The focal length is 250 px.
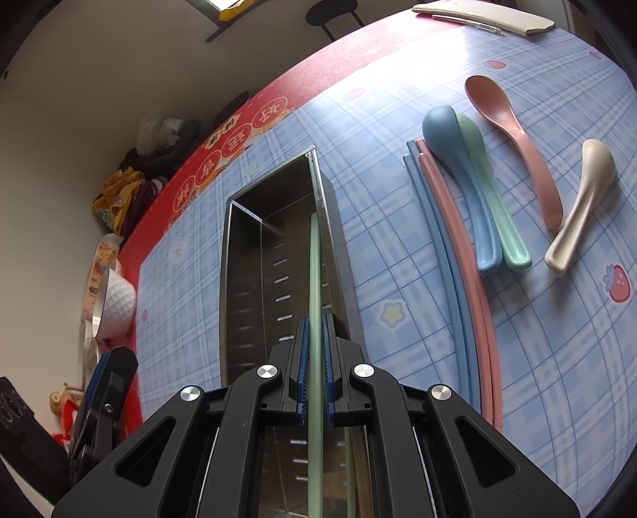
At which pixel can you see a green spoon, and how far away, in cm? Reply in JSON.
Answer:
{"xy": [494, 207], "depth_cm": 11.9}

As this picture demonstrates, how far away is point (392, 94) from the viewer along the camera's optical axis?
0.675 feet

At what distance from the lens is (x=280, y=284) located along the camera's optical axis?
0.197 m

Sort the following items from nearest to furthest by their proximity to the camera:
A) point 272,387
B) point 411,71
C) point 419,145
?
point 272,387, point 419,145, point 411,71

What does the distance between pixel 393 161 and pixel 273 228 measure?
12.2 cm

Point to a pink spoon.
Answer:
(514, 128)

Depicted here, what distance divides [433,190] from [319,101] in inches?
8.75

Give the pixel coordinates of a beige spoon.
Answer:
(581, 199)

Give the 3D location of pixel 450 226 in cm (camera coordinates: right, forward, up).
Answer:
(8.1, 12.9, 2.3)

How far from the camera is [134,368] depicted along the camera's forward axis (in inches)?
4.18

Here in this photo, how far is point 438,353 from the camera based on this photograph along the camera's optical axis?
4.71 inches

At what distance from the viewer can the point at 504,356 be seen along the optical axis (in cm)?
9.7

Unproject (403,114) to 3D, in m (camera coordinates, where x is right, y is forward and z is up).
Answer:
(0.085, 0.190, 0.142)

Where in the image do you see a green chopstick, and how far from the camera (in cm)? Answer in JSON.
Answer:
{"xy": [315, 279], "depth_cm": 13.7}

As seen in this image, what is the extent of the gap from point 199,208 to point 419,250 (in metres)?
0.316

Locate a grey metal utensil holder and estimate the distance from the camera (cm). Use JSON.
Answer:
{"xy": [247, 255], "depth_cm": 20.6}

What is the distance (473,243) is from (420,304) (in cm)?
5.1

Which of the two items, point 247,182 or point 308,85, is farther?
point 308,85

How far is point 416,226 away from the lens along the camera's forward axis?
152mm

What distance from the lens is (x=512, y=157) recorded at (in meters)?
0.122

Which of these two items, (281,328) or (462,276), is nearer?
(462,276)

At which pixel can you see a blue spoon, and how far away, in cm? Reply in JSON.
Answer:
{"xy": [458, 159], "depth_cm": 13.4}

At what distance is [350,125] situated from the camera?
0.723ft
